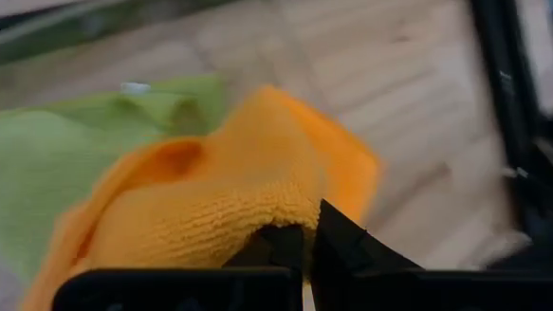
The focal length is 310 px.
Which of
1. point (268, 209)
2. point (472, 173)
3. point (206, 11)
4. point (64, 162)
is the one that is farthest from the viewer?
point (472, 173)

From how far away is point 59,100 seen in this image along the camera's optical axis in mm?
216

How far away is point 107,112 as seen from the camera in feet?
0.69

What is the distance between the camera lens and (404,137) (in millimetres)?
355

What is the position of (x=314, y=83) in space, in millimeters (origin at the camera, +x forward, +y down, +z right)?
(302, -70, 37)

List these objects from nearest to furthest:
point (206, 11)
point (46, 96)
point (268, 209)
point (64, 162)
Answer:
point (268, 209) < point (64, 162) < point (46, 96) < point (206, 11)

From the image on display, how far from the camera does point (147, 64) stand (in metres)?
0.24

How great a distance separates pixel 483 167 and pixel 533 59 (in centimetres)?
18.4

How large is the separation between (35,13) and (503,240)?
58.5cm

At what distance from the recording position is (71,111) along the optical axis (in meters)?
0.21

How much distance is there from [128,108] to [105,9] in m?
0.07

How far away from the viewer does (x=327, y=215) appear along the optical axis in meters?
0.09

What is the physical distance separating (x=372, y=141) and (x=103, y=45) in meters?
0.27

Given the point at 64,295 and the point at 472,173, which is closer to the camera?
the point at 64,295

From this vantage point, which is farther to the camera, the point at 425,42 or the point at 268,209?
the point at 425,42

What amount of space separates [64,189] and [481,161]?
467 millimetres

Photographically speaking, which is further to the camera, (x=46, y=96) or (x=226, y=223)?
(x=46, y=96)

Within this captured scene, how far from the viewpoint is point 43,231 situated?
0.582ft

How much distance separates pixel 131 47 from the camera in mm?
234

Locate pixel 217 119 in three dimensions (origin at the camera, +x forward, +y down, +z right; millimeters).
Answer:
(247, -29, -47)

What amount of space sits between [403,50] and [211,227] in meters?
0.34

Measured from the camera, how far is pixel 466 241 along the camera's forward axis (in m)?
0.41

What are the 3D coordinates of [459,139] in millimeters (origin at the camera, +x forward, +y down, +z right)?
(395, -20, 237)
